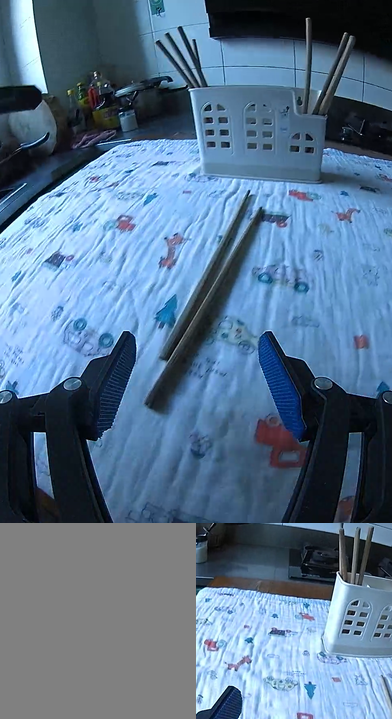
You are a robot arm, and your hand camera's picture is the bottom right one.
(1) Checking: how far is the stove @ 322,560 from my camera right now? Use centimeters. A rough figure will do. Digits only.
Solution: 89
(2) What distance is the white slotted utensil holder @ 374,626 from the camera at? Use centimeters. A rough figure will do. Digits only.
Solution: 36
(3) Camera-to-pixel 243,530 range? Use centimeters. A rough figure will do. Digits only.
Solution: 106
